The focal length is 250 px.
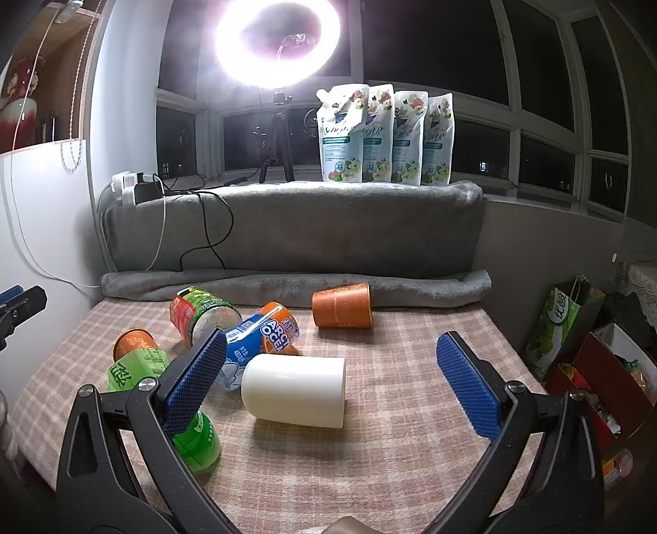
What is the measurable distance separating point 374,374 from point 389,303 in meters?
0.153

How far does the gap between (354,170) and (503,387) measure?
495mm

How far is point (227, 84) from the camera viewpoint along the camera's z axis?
93.0 centimetres

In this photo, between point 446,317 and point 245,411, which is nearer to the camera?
point 245,411

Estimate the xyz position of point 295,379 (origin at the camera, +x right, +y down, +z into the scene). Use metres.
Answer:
(-0.031, 0.107, 0.207)

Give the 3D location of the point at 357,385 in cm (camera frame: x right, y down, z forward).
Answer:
(3.4, 15.0, 27.6)

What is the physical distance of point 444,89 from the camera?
953 mm

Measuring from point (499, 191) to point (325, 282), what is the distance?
1.238 metres

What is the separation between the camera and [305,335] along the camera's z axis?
36.7cm

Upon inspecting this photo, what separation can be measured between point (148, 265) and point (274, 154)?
37.2 cm

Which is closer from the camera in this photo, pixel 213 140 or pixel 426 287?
pixel 426 287

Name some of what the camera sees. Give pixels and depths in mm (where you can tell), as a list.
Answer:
- plaid cloth [390,431]: 210 mm
- dark window panes [431,37]

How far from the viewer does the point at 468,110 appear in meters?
0.973

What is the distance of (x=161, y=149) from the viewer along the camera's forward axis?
0.759m

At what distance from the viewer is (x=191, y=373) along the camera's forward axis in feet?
0.242

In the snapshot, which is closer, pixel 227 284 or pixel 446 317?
pixel 446 317

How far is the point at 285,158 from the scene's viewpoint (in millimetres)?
478

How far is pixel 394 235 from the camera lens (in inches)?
17.01
